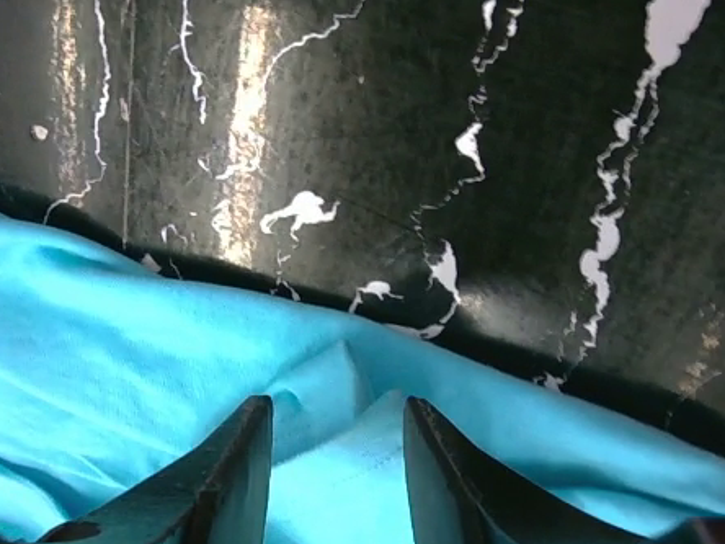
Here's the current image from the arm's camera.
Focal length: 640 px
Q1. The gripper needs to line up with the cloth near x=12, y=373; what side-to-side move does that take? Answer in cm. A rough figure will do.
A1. left by 11

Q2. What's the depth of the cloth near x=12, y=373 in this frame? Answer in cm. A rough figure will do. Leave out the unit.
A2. 21

